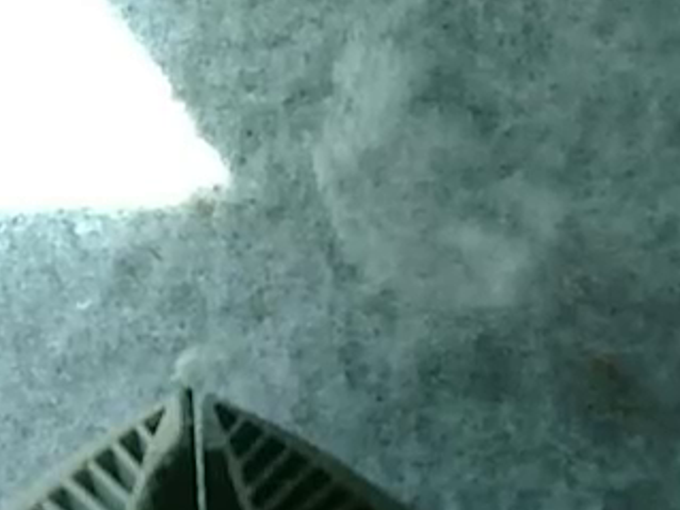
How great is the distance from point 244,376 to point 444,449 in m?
0.03

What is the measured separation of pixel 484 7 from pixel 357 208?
0.04 meters

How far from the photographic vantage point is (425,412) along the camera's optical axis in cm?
14.1

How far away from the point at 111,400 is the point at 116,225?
0.096 ft

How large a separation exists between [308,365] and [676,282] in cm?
5.4

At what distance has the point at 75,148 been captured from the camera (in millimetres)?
164

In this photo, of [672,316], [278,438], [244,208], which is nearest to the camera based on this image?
[278,438]

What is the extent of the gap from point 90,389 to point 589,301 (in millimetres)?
79

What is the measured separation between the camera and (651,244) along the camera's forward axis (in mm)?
137

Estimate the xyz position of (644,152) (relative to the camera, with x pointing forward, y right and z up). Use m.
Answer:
(0.139, 0.043, 0.014)

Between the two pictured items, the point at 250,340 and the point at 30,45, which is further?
the point at 30,45

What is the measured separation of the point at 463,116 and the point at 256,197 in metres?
0.04

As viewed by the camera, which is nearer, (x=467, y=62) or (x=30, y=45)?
(x=467, y=62)

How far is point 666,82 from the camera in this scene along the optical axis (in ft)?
0.46

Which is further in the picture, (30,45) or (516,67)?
(30,45)

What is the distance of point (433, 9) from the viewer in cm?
15.2

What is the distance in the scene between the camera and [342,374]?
0.14 metres

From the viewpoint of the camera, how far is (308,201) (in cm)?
15.2

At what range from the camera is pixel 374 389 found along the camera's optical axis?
143 mm

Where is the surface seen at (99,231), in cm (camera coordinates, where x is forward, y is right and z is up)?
(16.0, -4.1, 0.4)

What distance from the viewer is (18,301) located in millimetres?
162

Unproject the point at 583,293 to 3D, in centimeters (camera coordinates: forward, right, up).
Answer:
(13.8, 3.4, -0.5)

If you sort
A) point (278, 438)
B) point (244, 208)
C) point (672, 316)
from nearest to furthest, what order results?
point (278, 438)
point (672, 316)
point (244, 208)
